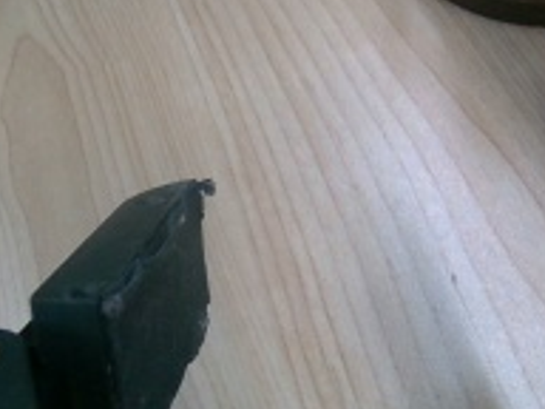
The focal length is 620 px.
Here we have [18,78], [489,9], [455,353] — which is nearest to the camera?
[455,353]

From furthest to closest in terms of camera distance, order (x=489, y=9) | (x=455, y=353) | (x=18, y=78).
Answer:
1. (x=18, y=78)
2. (x=489, y=9)
3. (x=455, y=353)

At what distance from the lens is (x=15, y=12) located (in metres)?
0.23

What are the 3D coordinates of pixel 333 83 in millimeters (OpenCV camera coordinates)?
(20, -39, 196)

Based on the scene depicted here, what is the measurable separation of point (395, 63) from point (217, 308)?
95mm

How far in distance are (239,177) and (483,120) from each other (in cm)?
7.6

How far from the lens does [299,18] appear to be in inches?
8.31

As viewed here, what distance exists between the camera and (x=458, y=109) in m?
0.18

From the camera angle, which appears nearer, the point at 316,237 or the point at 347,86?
the point at 316,237

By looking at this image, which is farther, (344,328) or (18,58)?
(18,58)

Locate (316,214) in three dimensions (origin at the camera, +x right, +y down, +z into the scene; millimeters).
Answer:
(13, 3, 177)

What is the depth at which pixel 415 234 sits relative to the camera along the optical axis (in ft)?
0.55

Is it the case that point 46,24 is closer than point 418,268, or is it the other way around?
point 418,268

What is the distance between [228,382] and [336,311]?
0.106ft

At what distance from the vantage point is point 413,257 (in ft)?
0.54

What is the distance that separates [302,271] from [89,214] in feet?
0.22

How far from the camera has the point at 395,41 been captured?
0.20m

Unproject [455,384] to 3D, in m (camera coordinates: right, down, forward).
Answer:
(0.046, 0.045, 0.149)

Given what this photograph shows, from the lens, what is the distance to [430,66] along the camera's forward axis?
0.19 meters

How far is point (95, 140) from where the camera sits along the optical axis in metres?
0.20

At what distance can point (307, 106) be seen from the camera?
0.19 metres
